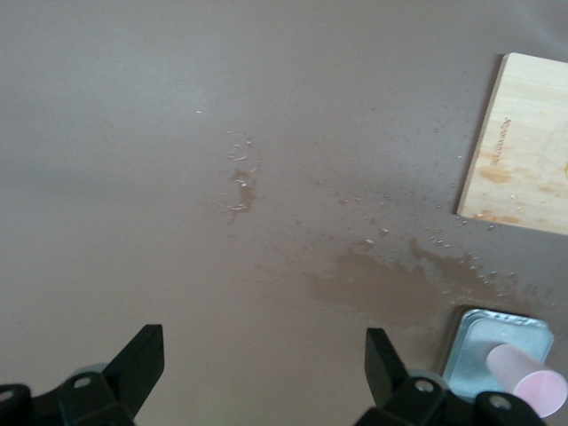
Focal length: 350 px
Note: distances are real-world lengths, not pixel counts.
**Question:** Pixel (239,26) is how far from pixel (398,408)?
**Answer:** roughly 513 mm

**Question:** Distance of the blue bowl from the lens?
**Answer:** can't see any blue bowl

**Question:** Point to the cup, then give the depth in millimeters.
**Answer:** (525,382), 473 mm

